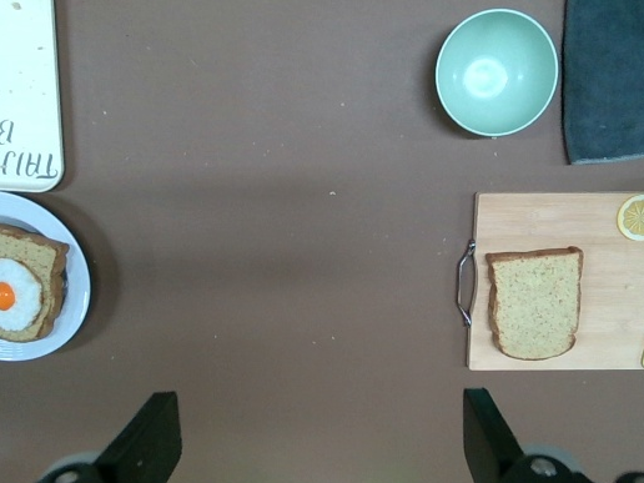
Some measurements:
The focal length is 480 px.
### Point to a plate.
(78, 295)

### Estimate the distance from the camera to point (171, 64). Use a full sentence.
Point (171, 64) lies at roughly 57 centimeters from the camera.

